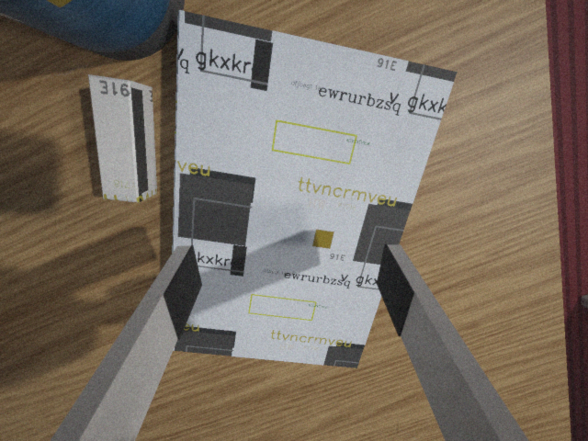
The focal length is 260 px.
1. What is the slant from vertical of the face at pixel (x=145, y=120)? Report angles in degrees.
about 0°
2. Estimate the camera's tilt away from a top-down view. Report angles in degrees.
about 20°
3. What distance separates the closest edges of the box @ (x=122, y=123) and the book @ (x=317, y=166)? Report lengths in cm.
about 1.5cm
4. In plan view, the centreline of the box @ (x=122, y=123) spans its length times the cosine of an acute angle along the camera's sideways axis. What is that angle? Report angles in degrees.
about 83°
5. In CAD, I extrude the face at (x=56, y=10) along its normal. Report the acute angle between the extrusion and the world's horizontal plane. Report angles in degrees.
about 0°
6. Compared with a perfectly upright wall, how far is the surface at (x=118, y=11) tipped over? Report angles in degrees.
about 0°
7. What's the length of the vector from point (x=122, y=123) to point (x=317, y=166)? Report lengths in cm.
about 9.4cm
